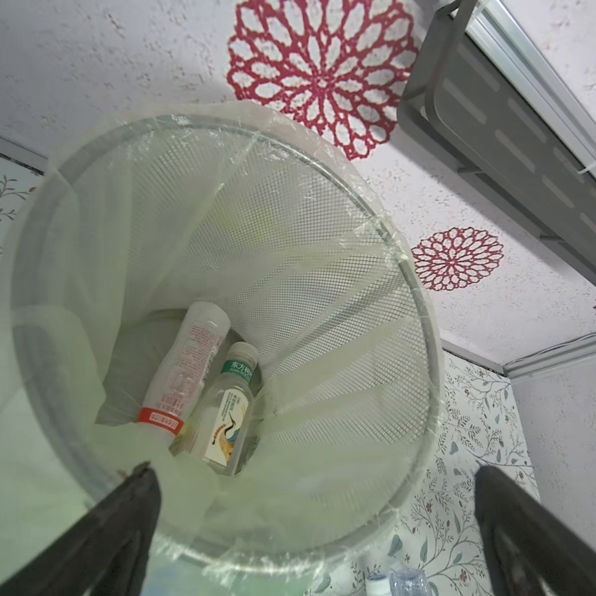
To line up with the green cap located at (242, 360), the gripper must shift left.
In the pointing direction, the distance still to close between the jaws and the green cap located at (242, 360) is 289 mm.
